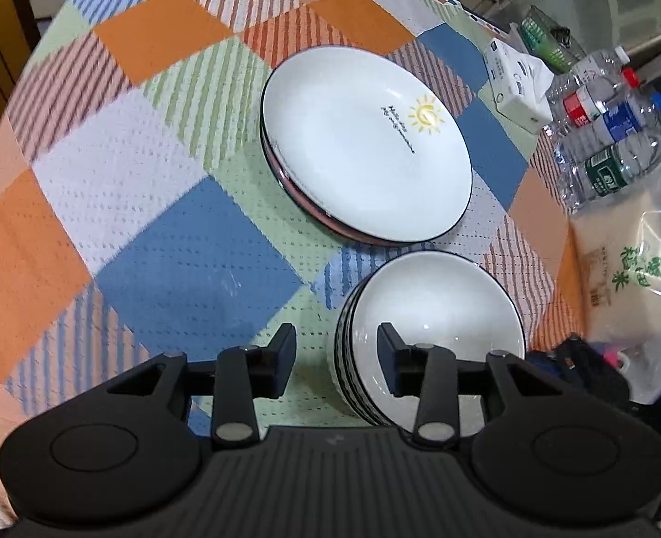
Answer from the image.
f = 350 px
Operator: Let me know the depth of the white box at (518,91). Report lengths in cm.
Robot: 39.6
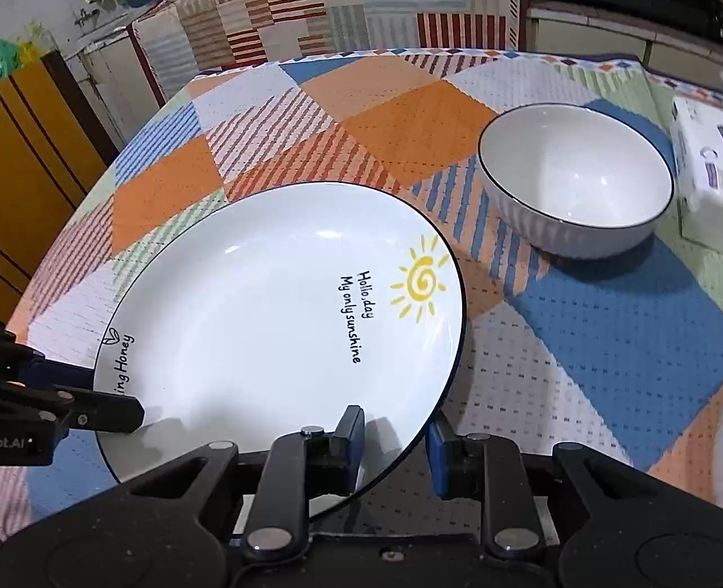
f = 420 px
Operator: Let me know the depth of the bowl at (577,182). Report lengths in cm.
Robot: 25.7
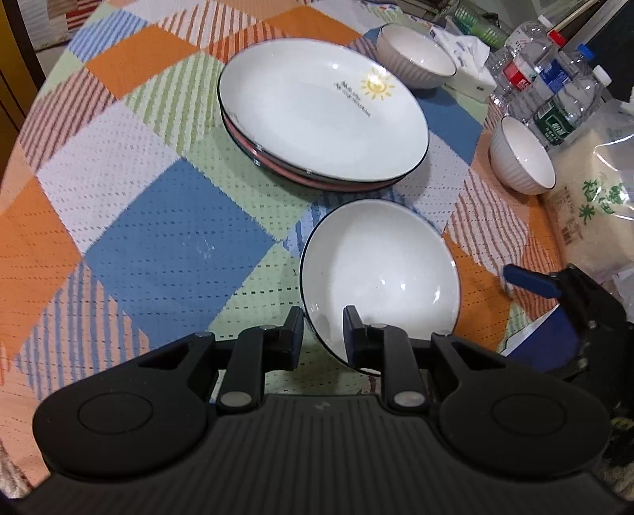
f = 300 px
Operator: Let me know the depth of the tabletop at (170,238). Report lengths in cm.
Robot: 21.4
